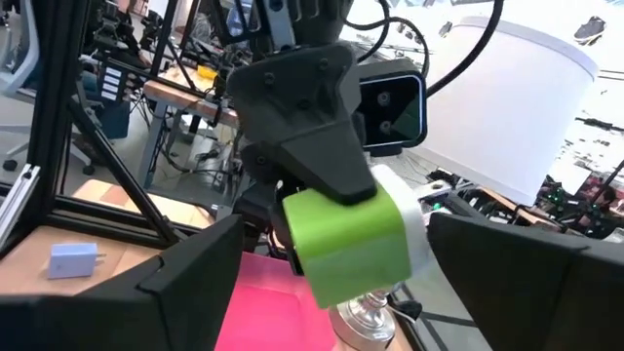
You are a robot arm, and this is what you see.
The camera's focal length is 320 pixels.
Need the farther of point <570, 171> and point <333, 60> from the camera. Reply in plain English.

For point <570, 171> versus point <333, 60>, the deeper object is point <570, 171>.

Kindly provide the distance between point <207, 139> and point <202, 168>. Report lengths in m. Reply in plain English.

The distance of point <207, 139> from point <202, 168> is about 0.57 meters.

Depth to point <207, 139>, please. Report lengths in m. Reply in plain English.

In this image, the depth of point <207, 139> is roughly 3.13 meters.

